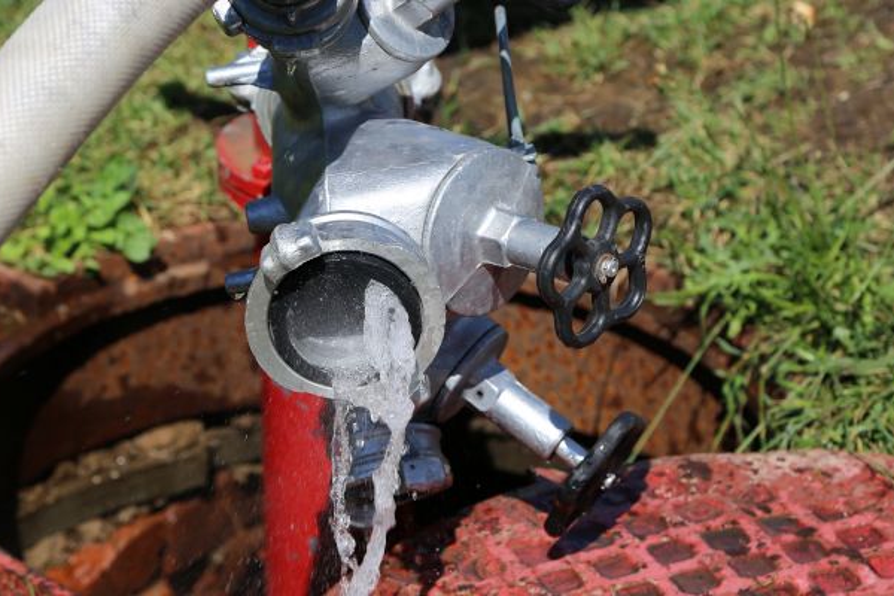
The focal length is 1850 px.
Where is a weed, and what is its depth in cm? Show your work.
Position in the image: (82, 224)
Opposite edges: (2, 260), (133, 200)
Apparent span = √((133 − 2)² + (260 − 200)²) = 144 px
Physical span ≈ 13.6 cm
Distance = focal length × physical span / apparent span = 1850 × 13.6 / 144 = 174.7 cm
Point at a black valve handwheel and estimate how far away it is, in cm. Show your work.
Position in the image: (595, 265)
Opposite edges: (569, 346), (613, 192)
Apparent span = √((613 − 569)² + (346 − 192)²) = 160 px
Physical span ≈ 9.2 cm
Distance = focal length × physical span / apparent span = 1850 × 9.2 / 160 = 106.4 cm
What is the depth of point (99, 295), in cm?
174.9
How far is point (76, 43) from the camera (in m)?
0.956
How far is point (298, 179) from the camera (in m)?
1.150
